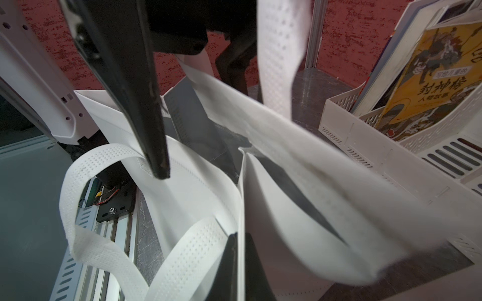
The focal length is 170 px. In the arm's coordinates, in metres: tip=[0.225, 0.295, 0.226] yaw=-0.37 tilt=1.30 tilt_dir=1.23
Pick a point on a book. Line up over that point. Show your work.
Book: at (432, 88)
Spot straight below the gripper: (239, 243)
Offset right in the picture ≈ 0.323 m
Offset up in the picture ≈ 0.242 m
Picture right, in the arm's axes = (cos(yaw), sin(yaw)) = (cos(-0.37), sin(-0.37)) = (0.932, -0.362)
Picture up, in the arm's axes = (-sin(yaw), cos(yaw)) = (0.362, 0.932)
Move = offset right * picture right + offset up * picture up = 0.323 * (0.932, -0.362) + 0.242 * (0.362, 0.932) = (0.389, 0.109) m
New position = tip + move = (0.225, 0.295) + (0.389, 0.109) = (0.614, 0.404) m
Distance to move = sqrt(0.389^2 + 0.109^2) = 0.404 m
Lined up before moving (within 0.02 m)? 0.404 >= 0.02, so no
